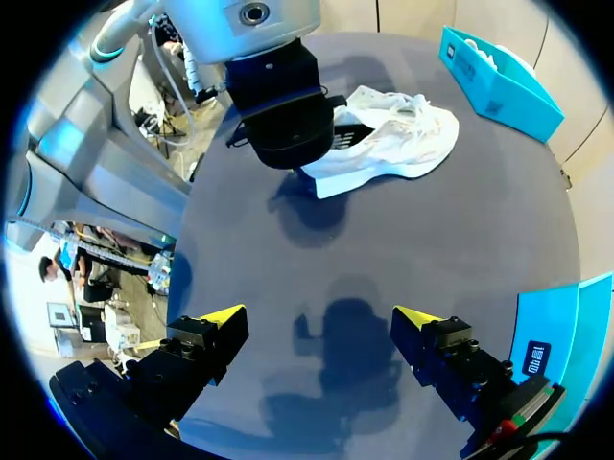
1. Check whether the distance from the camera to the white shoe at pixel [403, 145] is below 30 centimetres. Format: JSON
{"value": true}
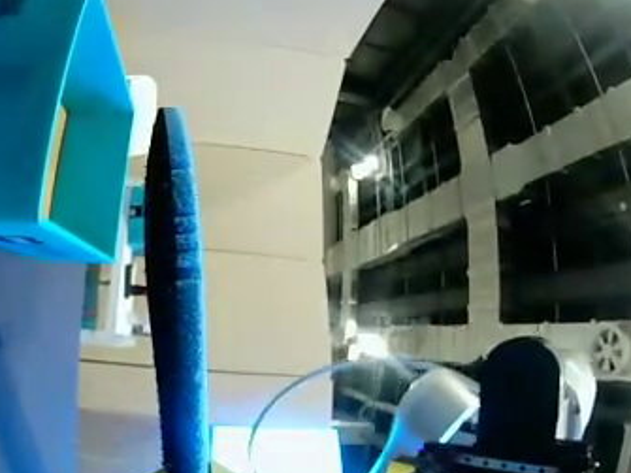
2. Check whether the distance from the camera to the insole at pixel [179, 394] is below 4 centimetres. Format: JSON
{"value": false}
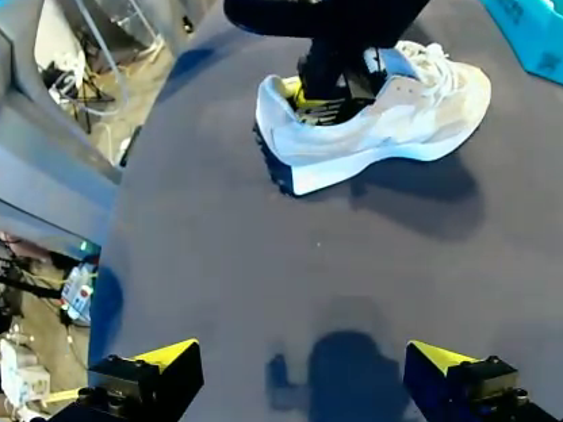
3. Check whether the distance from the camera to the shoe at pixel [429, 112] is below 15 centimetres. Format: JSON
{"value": false}
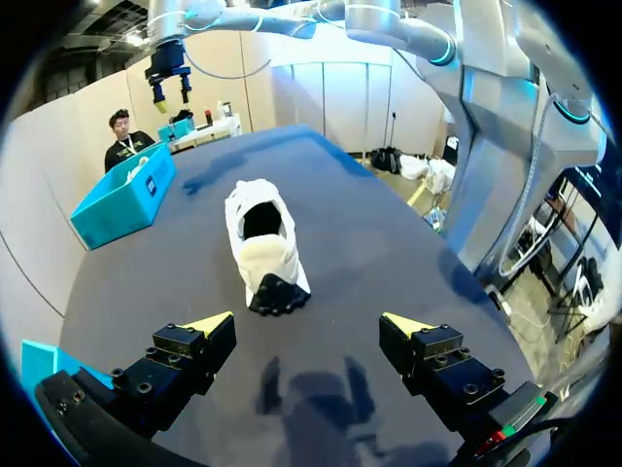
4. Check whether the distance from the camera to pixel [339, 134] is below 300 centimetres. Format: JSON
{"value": true}
